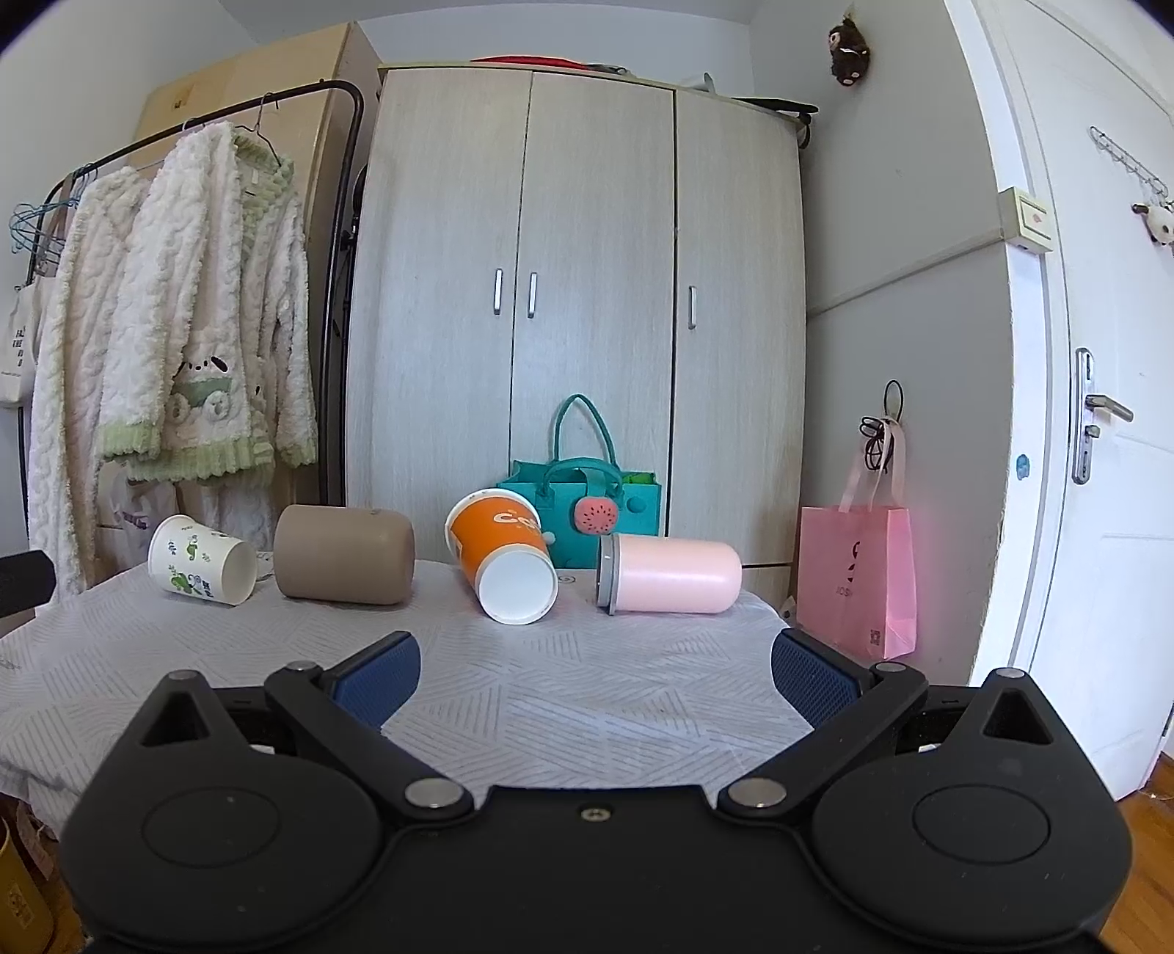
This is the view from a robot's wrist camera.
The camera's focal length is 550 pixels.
If the image is cropped to the columns between its right edge and the orange cup at <491, 531>'s center, is the white printed cup at <197, 561>'s center inside the crop? no
If the image were spun a whole turn in its own plane, would the brown cup at <340, 555> lie to the left or right of the pink tumbler? left
Is the brown cup at <340, 555> more or less of a hazard to an arm working on the right side of the view than to one on the left? less
From the camera's spot, on which side of the white printed cup at <197, 561> should I tell someone to look for the pink tumbler, right or left? right
